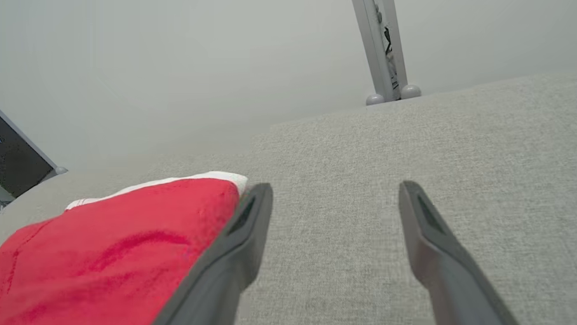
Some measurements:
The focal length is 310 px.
From the camera's viewpoint, the closer of the point at <512, 29> and the garment near <103, 260> is the garment near <103, 260>.
Between the point at <135, 257> and the point at <537, 63>, the one that comes first in depth is the point at <135, 257>.
The point at <496, 68> lies at roughly 485 mm from the camera.
In camera coordinates, the point at <357, 260> has a depth of 185 mm.
Along the optical axis, the point at <145, 8> lies beyond the point at <204, 231> by 369 mm.
From the point at <512, 29> to the garment near <103, 260> it is 582 mm.
